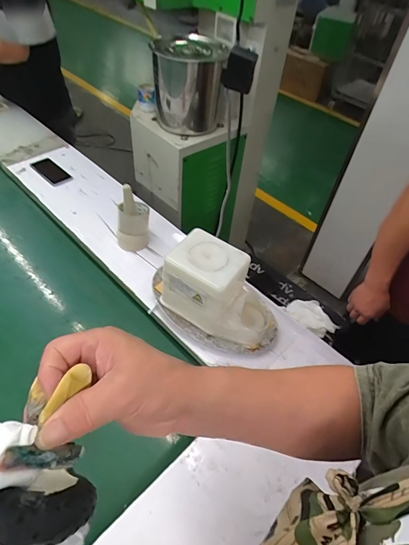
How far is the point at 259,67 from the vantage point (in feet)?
4.162

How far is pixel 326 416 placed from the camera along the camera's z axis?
32.9 cm

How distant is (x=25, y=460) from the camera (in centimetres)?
22.3

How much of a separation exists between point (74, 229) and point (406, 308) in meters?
0.925

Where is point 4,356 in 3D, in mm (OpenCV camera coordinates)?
(-464, 196, 796)

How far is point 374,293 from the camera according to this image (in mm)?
860

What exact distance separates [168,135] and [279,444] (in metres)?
1.081

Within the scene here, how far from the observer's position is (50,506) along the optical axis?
0.209 m

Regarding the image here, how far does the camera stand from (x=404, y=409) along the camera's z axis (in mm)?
313

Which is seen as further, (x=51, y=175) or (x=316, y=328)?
(x=51, y=175)

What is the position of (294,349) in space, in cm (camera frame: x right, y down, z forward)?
(20.5, 17.6, 78.4)

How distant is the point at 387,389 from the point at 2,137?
4.759 ft

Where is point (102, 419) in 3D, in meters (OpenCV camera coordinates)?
(-0.069, 0.100, 0.232)

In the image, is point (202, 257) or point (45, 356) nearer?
point (45, 356)

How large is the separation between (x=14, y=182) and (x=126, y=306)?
2.244ft

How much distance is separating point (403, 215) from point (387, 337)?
0.372 metres

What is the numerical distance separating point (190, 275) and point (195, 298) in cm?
6.0

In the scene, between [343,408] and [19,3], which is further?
[19,3]

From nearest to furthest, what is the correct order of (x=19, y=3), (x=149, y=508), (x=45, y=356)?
1. (x=45, y=356)
2. (x=149, y=508)
3. (x=19, y=3)

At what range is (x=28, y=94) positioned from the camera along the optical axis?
1531mm

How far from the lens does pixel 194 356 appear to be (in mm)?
788

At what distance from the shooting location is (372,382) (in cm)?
35.5

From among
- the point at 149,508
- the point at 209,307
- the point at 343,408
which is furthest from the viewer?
the point at 209,307
